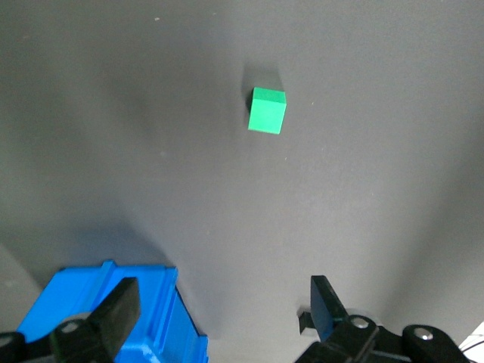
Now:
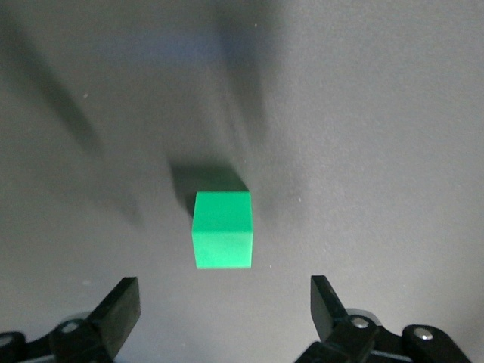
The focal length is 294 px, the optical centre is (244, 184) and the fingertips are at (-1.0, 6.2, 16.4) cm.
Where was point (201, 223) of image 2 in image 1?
[258, 96]
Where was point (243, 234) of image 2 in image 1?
[281, 104]
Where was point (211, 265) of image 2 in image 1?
[257, 128]
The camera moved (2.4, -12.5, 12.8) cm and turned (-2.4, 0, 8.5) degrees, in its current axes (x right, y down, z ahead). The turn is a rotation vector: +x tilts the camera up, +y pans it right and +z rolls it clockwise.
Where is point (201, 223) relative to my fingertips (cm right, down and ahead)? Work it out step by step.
Match in image 1: (258, 96)
Lens distortion: small
With the camera's turn undone = (258, 96) rotated by (2.4, 0, -8.5) degrees = (244, 81)
Parallax in y = 81 − 223 = -142 px
Pixels from centre = 81 − 184 = -103 px
Depth = (focal length × move down − pixels from centre × move ahead) ÷ parallax = (294 × (-12.5) − (-103) × 12.8) ÷ (-142) = (-3675 − (-1318.4)) ÷ (-142) = -2356.6 ÷ (-142) = 16.6 cm
Right of the camera = (x − centre x) × depth ÷ focal length = (201 − 244) × 16.6 ÷ 294 = -2.4 cm
Down from the camera = (y − centre y) × depth ÷ focal length = (223 − 184) × 16.6 ÷ 294 = 2.2 cm
From the fingertips = (right, down, depth) − fingertips = (-2.4, 2.2, 16.6) − (-1.0, 6.2, 16.4) = (-1.4, -4.0, 0.2) cm
Would the fingertips close on that exact spot? no
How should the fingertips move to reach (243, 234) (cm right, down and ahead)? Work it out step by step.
Match in image 1: (281, 104)
Lens distortion: small
With the camera's turn undone = (281, 104) rotated by (2.4, 0, -8.5) degrees = (268, 86)
Parallax in y = 86 − 234 = -148 px
Pixels from centre = 86 − 184 = -98 px
Depth = (focal length × move down − pixels from centre × move ahead) ÷ parallax = (294 × (-12.5) − (-98) × 12.8) ÷ (-148) = (-3675 − (-1254.4)) ÷ (-148) = -2420.6 ÷ (-148) = 16.4 cm
Right of the camera = (x − centre x) × depth ÷ focal length = (243 − 244) × 16.4 ÷ 294 = -0.1 cm
Down from the camera = (y − centre y) × depth ÷ focal length = (234 − 184) × 16.4 ÷ 294 = 2.8 cm
From the fingertips = (right, down, depth) − fingertips = (-0.1, 2.8, 16.4) − (-1.0, 6.2, 16.4) = (0.9, -3.4, 0.0) cm
Would the fingertips close on that exact spot? no
